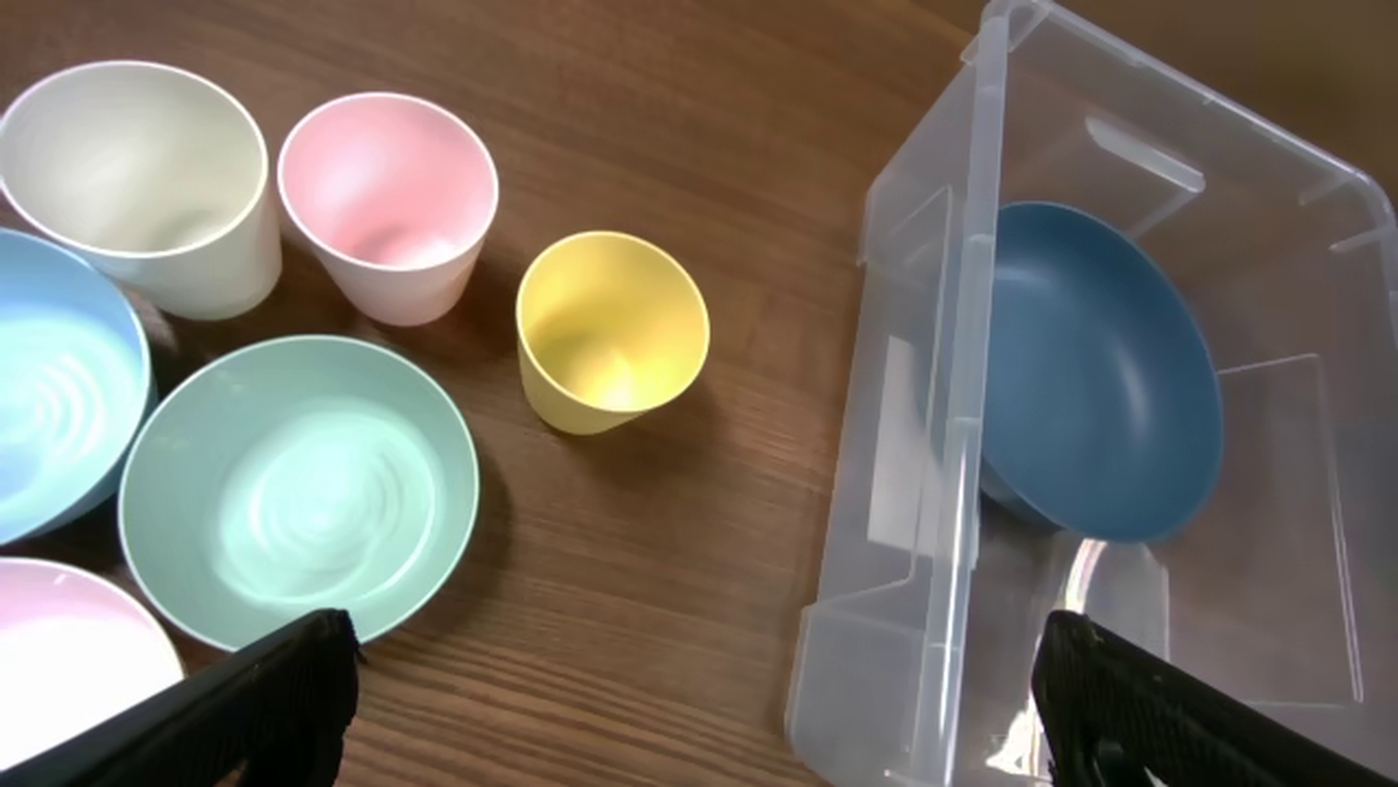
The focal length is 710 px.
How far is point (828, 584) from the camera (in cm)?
34.8
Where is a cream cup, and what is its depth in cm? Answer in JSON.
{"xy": [143, 178], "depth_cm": 28.2}
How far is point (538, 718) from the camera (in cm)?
30.5
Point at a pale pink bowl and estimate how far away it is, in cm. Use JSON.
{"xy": [64, 654], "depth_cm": 25.8}
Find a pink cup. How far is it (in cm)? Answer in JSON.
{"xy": [392, 202], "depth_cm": 32.5}
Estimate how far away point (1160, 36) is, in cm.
50.5
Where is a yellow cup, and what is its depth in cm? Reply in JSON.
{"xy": [612, 329], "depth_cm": 34.9}
